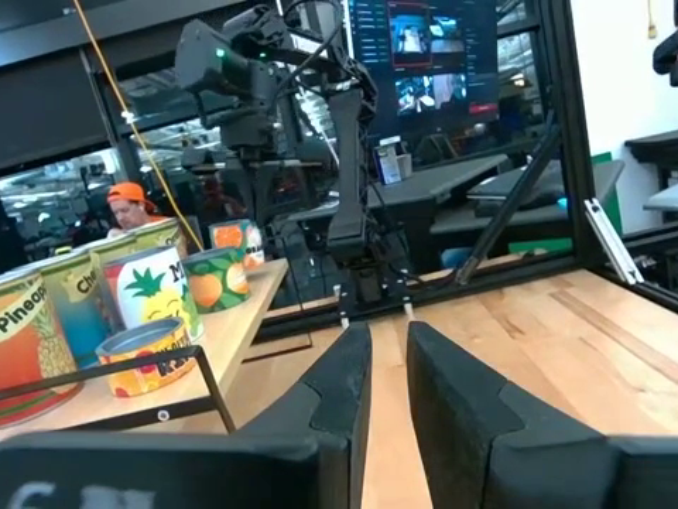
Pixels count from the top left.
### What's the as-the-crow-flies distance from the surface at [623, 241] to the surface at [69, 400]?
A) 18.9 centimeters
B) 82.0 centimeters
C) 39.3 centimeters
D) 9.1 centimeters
B)

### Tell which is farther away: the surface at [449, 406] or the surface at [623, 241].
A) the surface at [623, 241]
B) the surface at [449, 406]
A)

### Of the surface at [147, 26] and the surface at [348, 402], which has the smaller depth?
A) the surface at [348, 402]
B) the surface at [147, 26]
A)

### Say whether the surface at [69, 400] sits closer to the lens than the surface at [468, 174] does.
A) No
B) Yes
B)

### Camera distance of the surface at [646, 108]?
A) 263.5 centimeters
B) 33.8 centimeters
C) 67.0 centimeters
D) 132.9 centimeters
A)

